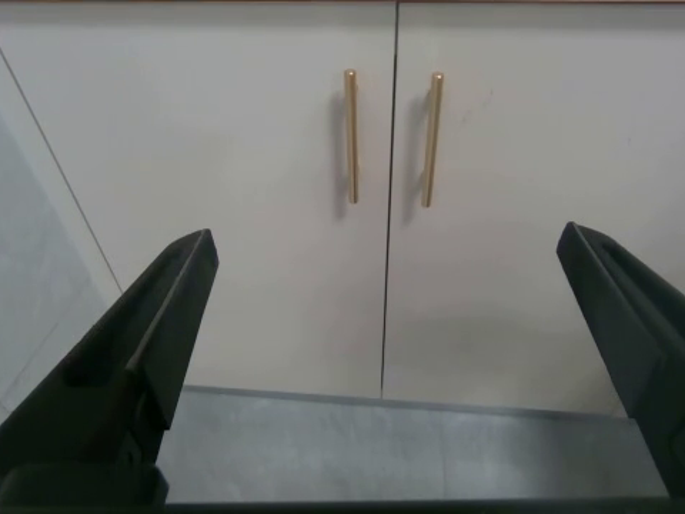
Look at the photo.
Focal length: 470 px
<question>Measure the surface at (106, 166) to the cabinet doors located at (243, 257), straight line. (in m)</question>
<answer>approximately 0.183 m</answer>
<question>Distance of the cabinet doors located at (243, 257) from the lens in m?</question>
<answer>approximately 0.584 m</answer>
<question>Work out how far the surface at (106, 166) is from the camera's viewpoint. (in m)</question>
<answer>approximately 0.512 m</answer>
